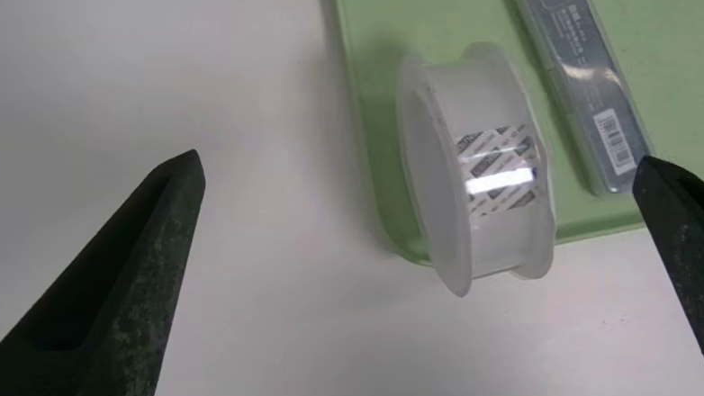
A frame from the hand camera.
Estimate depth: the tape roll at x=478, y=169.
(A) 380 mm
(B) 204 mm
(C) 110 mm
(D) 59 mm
(B)
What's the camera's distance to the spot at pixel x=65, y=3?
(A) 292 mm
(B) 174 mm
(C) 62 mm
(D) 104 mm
(A)
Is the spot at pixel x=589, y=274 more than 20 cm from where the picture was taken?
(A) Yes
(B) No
(A)
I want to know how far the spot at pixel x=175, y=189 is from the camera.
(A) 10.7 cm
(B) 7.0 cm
(A)
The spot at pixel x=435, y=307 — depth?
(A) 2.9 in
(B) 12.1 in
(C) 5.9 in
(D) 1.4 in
(B)
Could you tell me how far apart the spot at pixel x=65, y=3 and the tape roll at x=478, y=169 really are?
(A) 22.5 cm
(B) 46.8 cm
(A)
